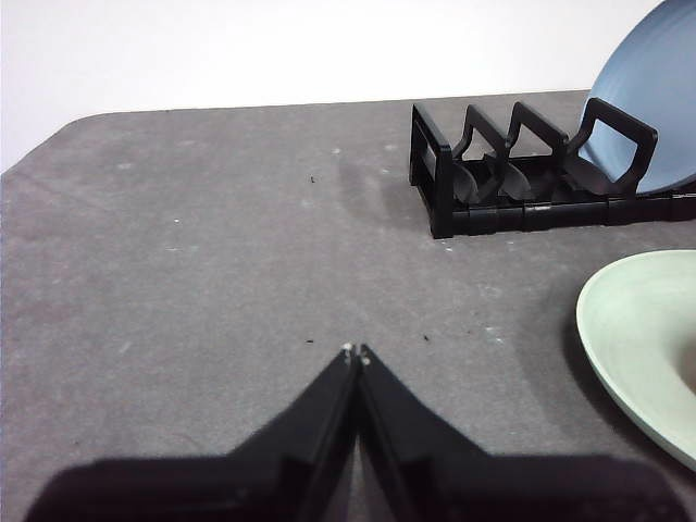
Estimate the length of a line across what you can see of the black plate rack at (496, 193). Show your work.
True size ≈ 20.4 cm
Edge pixels: (410, 171), (648, 163)
Size in pixels = √((648 − 410)² + (171 − 163)²) = 238 px
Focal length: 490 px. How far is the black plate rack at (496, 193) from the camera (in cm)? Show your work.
Depth = focal length × true size ÷ size in pixels = 490 × 20.4 ÷ 238 = 42.0 cm
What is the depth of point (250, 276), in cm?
36.9
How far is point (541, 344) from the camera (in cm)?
30.1
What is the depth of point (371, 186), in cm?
49.9
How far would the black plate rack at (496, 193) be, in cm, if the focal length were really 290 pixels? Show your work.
Depth = focal length × true size ÷ size in pixels = 290 × 20.4 ÷ 238 = 24.9 cm
